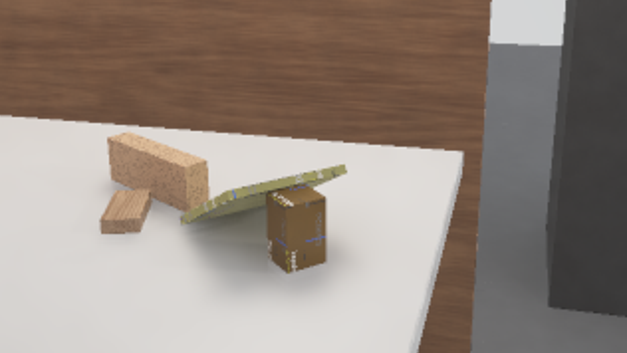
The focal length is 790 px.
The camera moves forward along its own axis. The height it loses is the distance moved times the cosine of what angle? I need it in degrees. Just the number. 69
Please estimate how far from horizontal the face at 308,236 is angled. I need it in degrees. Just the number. 90
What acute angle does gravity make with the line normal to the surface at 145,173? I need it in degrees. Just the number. 90
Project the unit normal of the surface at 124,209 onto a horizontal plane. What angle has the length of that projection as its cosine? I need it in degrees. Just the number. 89
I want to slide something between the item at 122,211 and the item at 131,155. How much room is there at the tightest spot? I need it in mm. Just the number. 7
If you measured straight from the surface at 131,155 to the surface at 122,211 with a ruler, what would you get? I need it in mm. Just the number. 96
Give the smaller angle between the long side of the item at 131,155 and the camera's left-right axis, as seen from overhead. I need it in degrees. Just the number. 44
